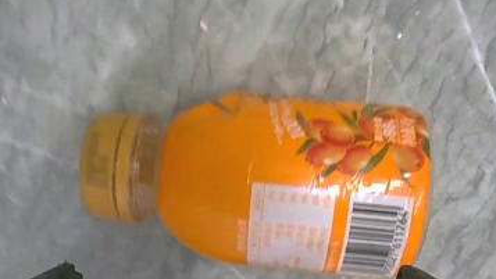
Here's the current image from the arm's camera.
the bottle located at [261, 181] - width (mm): 57
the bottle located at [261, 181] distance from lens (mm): 171
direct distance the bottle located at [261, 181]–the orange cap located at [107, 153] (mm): 55
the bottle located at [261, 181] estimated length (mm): 115
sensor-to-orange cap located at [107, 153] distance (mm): 186
